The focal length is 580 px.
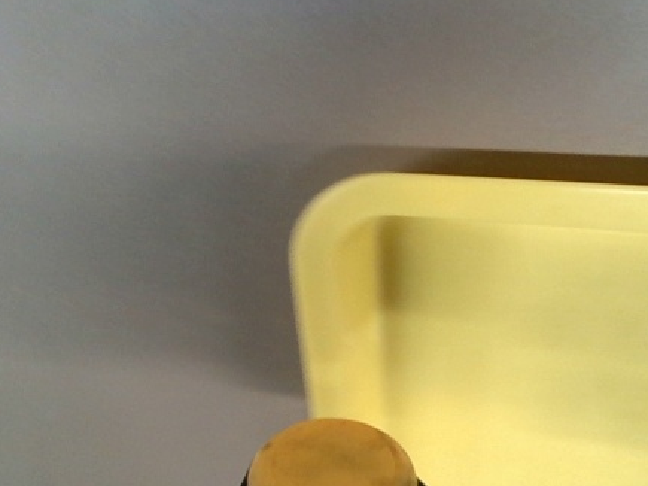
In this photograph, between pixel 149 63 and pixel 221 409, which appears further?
pixel 221 409

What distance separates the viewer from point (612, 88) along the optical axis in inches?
6.69

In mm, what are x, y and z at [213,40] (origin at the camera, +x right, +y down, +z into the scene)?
(-37, -68, 203)

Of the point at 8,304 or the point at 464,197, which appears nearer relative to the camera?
the point at 464,197

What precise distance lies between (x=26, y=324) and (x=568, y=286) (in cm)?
26.6

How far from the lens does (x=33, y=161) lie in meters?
0.254

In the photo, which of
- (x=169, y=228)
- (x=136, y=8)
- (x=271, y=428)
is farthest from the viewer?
(x=271, y=428)

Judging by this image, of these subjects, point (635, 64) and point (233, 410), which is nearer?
point (635, 64)

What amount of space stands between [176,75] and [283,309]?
0.336 ft

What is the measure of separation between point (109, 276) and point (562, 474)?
22.8 cm

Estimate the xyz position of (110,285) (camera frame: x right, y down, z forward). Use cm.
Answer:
(-9.8, 2.0, 27.6)

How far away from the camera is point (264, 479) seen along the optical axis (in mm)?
128

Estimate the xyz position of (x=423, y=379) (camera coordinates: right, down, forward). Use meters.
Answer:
(0.044, 0.060, 0.247)

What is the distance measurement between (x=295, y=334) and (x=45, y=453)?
0.708 ft

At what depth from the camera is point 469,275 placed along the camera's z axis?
216 mm

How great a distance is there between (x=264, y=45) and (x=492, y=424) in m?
0.182

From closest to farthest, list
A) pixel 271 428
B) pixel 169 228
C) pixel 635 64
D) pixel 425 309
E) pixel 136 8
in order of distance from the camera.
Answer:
pixel 635 64, pixel 136 8, pixel 425 309, pixel 169 228, pixel 271 428

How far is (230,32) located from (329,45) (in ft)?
0.115

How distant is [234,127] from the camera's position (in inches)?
8.54

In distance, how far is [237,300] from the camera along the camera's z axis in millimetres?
258

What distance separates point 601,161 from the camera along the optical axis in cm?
18.1

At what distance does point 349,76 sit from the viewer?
0.638 ft

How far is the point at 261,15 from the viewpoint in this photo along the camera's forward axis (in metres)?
0.194
